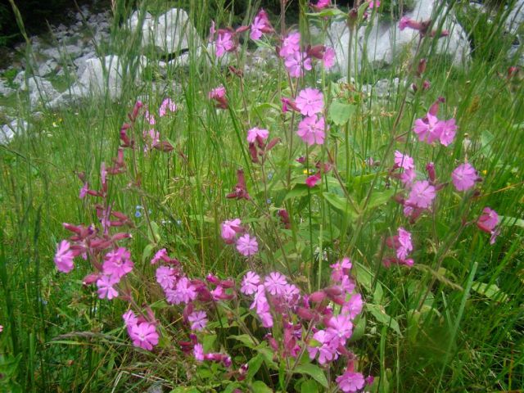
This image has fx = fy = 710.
between the pink flower cluster at pixel (x=239, y=237) and the pink flower at pixel (x=64, y=257) which is further from camera
Options: the pink flower cluster | the pink flower
Answer: the pink flower cluster
real length of the pink flower at pixel (x=64, y=257)?
Options: 0.025 metres | 0.042 metres
Answer: 0.025 metres
Judging from the image, how far is the broad green leaf at pixel (x=383, y=317) from the pink flower cluster at pixel (x=239, y=237)?
Options: 0.105 metres | 0.071 metres | 0.154 metres | 0.049 metres
Answer: 0.154 metres
Along whichever side is longest, how long is the pink flower cluster at pixel (x=239, y=237)?
Options: 0.009 metres | 0.019 metres | 0.041 metres | 0.004 metres
Answer: 0.041 metres
